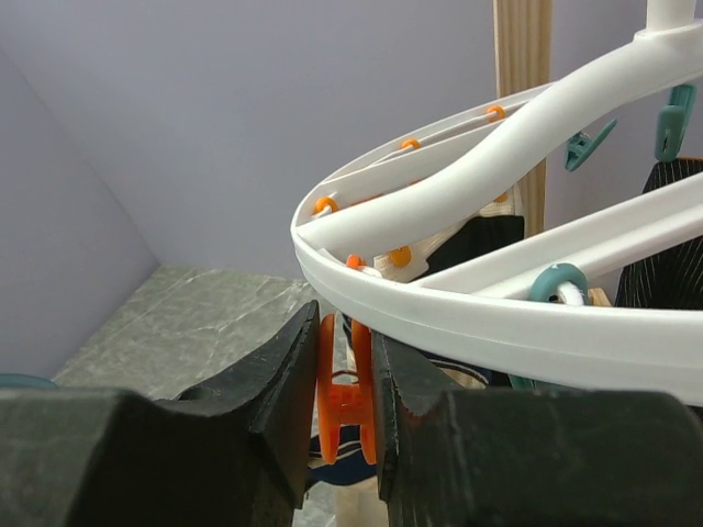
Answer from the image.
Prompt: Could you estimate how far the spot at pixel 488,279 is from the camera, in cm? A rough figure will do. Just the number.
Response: 12

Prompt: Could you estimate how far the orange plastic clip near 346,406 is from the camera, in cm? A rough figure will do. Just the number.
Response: 14

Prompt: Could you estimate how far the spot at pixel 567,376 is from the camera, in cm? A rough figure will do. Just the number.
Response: 9

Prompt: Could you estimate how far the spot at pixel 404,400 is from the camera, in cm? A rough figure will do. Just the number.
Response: 7

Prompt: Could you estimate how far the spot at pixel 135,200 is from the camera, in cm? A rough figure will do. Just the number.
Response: 96

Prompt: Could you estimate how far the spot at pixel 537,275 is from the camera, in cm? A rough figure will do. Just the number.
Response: 12

